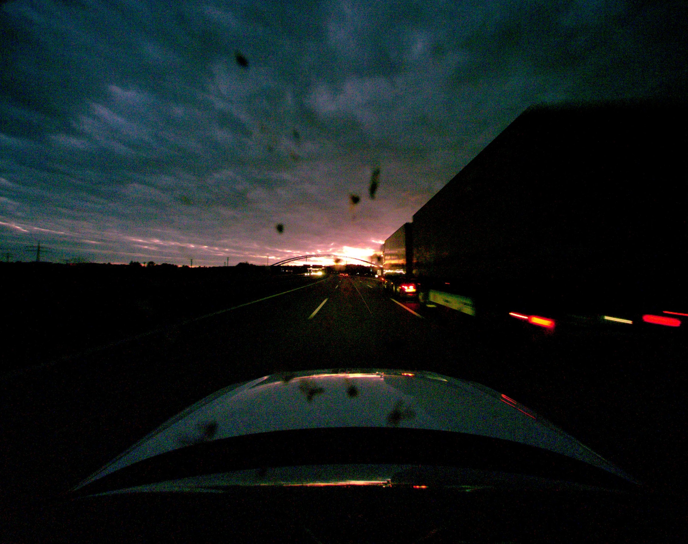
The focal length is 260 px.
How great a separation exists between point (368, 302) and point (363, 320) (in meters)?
4.83

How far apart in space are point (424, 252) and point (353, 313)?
3456mm

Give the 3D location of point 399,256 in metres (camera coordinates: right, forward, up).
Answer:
(2.82, 14.41, 0.77)

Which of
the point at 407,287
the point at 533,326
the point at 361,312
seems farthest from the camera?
the point at 407,287

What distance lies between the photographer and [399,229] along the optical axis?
46.6 ft

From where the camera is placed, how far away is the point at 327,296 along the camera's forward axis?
54.4 feet

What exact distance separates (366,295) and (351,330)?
33.9 feet

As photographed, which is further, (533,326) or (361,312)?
(361,312)

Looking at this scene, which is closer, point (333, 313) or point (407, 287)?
point (333, 313)

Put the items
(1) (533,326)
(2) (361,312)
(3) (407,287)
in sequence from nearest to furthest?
(1) (533,326) < (2) (361,312) < (3) (407,287)

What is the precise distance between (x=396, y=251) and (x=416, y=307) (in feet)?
15.9

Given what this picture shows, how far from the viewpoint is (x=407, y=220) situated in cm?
1219

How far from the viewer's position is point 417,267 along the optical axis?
38.7 feet

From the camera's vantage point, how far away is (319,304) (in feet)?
41.8

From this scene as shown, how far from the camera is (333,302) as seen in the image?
1328 centimetres

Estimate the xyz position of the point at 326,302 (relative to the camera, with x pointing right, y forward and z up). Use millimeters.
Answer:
(-1158, 13241, -1638)

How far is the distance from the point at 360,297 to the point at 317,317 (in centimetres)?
711

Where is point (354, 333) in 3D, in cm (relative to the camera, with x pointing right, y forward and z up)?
(14, 642, -156)

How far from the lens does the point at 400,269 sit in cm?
1422

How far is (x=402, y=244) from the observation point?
44.1ft

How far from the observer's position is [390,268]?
698 inches

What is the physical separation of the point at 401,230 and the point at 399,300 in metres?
3.67
